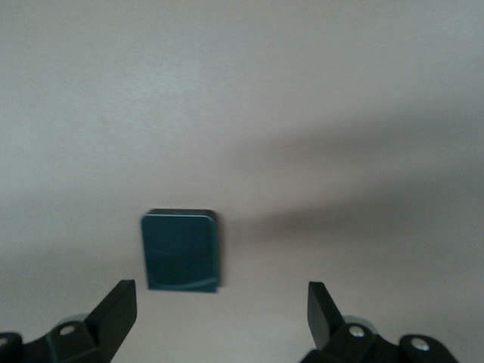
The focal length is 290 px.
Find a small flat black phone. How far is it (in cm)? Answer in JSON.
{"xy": [181, 250], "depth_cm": 27.9}
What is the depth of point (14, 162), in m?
0.289
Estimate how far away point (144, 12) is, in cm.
24.8
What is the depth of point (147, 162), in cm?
27.8
